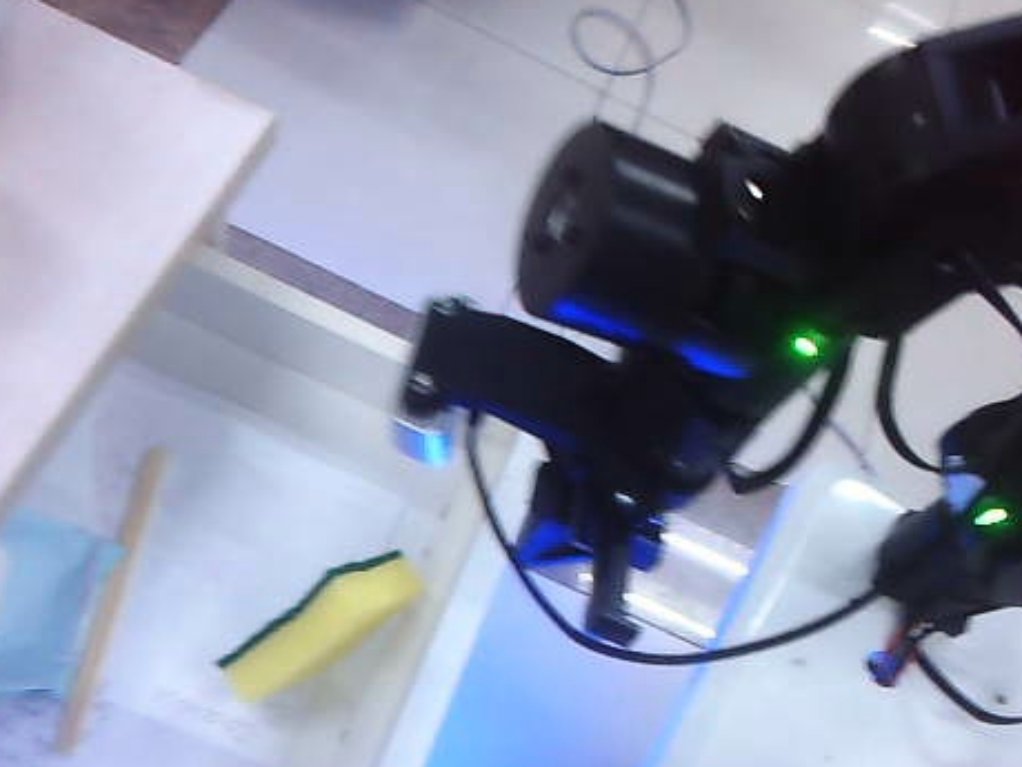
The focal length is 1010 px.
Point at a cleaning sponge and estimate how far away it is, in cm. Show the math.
Position in the image: (329, 625)
Edges: (234, 694), (407, 558)
Size in pixels = sqrt((407 - 234)^2 + (694 - 558)^2) = 220 px
Physical size ≈ 12.1 cm
Distance from the camera = focal length * physical size / size in pixels = 1010 * 12.1 / 220 = 55.5 cm
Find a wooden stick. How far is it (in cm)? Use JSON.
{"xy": [112, 596], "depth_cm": 60.9}
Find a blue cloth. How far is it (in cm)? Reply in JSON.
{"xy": [5, 616], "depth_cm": 56.9}
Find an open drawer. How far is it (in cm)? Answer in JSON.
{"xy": [403, 694], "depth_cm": 52.3}
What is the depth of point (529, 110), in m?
1.748
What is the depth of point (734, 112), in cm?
188.6
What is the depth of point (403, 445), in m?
0.387
